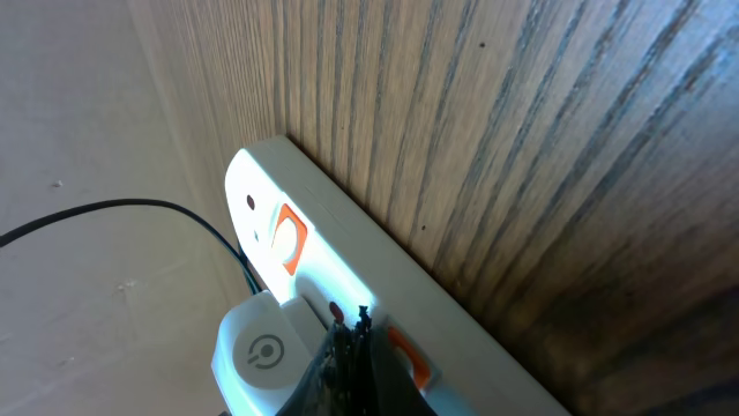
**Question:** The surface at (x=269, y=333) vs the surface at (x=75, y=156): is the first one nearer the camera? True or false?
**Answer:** True.

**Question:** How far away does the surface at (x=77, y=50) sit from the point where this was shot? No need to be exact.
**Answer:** 31 cm.

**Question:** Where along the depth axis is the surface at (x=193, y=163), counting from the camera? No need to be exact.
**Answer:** 34 cm.

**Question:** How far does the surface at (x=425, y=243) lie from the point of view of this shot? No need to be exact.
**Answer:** 10 cm.

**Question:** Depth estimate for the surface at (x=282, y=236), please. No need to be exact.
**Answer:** 13 cm.

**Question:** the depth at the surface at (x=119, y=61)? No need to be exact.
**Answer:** 33 cm.

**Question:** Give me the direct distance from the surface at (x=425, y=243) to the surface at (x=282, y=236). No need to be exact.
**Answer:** 5 cm.

